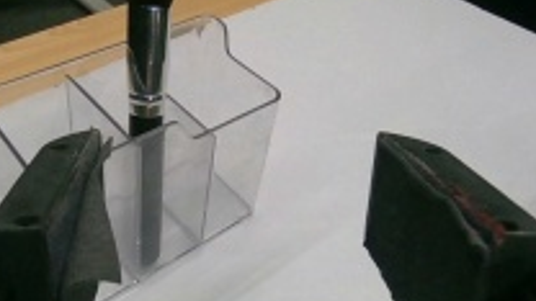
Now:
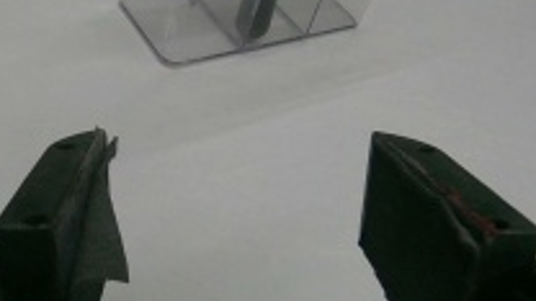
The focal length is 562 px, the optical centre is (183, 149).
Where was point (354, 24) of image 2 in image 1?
[248, 212]
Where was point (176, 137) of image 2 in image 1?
out of view
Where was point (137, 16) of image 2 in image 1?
hidden
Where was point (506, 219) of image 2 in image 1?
on the gripper
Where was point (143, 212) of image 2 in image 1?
out of view
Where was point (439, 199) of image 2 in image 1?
on the gripper
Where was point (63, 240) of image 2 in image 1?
on the gripper
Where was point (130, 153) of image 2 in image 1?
out of view
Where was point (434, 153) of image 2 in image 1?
on the gripper
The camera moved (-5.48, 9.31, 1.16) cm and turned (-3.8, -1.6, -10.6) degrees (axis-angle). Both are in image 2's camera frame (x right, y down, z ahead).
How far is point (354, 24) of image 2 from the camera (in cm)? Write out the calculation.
Same point in image 1: (248, 212)
Lens distortion: small
Corrected for the turn = (248, 212) rotated by (3.8, 1.6, 10.6) degrees = (254, 187)
Parallax in y = 187 - 24 = 163 px
Pixels from centre = 187 - 149 = 38 px
Depth = (focal length * move down - pixels from centre * move ahead) / parallax = (562 * 9.31 - 38 * 1.16) / 163 = (5232.22 - 44.08) / 163 = 5188.14 / 163 = 31.8 cm
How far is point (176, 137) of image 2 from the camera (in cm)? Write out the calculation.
Same point in image 1: out of view, so can't triangulate
Estimated depth: about 23.6 cm
